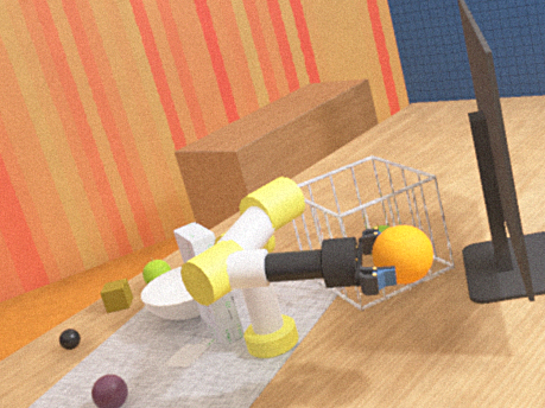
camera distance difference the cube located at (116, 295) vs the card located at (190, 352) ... 0.24 m.
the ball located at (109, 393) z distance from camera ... 1.25 m.
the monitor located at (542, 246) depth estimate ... 1.40 m.
